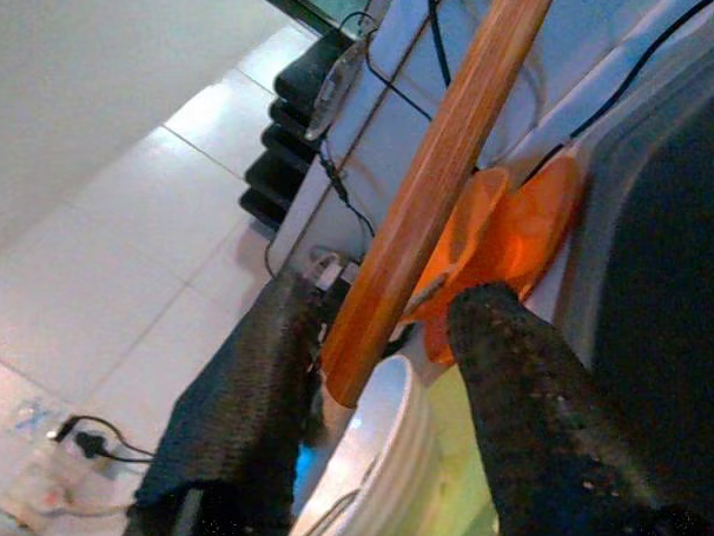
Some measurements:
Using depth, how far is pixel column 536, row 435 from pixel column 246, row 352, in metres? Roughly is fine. 0.04 m
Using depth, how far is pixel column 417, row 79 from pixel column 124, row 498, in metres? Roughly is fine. 0.70 m
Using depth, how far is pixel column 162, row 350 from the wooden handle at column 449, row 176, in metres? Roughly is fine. 0.81 m
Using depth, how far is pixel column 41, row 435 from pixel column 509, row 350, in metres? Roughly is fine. 0.82 m
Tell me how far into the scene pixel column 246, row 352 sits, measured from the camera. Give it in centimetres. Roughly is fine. 7 cm
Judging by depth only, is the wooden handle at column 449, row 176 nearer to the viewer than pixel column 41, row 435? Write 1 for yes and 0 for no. 1
